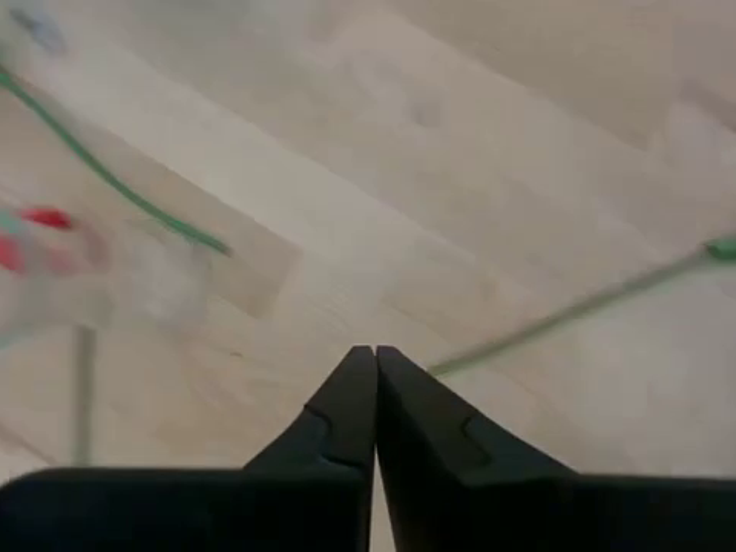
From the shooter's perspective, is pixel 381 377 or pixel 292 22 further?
pixel 292 22

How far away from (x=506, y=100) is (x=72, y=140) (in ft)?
0.831

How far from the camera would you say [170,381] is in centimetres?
28.2

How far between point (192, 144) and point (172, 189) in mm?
28

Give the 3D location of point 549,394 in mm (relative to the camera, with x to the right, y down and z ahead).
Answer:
(99, 66, 280)

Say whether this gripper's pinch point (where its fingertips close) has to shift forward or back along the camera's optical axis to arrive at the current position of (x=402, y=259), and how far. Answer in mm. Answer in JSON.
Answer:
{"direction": "forward", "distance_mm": 171}

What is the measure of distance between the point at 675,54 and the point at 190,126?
271 mm

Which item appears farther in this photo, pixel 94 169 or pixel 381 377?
pixel 94 169

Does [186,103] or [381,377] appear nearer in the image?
[381,377]

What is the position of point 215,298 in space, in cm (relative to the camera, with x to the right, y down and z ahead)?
(-8.9, 1.3, 28.2)

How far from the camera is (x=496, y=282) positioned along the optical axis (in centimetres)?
28.0

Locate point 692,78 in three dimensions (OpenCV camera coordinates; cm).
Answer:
(17.4, -10.6, 28.0)

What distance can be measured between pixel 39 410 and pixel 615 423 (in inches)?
13.16

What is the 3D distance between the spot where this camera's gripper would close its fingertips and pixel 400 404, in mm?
31

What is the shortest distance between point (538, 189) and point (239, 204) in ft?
0.550

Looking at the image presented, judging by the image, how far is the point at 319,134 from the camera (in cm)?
28.2

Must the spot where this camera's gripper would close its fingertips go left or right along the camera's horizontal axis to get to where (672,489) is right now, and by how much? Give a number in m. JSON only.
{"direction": "right", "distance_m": 0.019}

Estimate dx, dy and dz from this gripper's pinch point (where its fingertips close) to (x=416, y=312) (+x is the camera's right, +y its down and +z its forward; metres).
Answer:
(0.024, 0.001, 0.171)

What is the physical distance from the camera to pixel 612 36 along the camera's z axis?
28.0 cm

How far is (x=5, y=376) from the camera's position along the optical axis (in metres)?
0.283

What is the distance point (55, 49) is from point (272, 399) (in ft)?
0.807

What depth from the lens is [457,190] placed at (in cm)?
28.1

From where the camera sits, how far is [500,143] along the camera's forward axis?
28.1 cm

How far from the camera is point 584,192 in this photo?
281mm

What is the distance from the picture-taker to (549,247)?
0.921 ft
